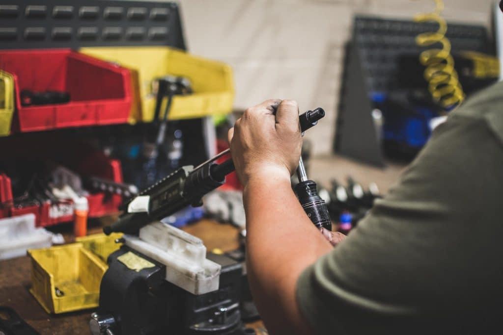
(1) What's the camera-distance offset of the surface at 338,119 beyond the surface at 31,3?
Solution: ~0.72 metres
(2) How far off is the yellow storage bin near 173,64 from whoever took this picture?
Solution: ~1.39 metres
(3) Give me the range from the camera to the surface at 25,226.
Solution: ~1.05 metres
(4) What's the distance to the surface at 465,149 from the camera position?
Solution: ~0.60 metres
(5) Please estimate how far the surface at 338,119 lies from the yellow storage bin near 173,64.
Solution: ~0.65 metres
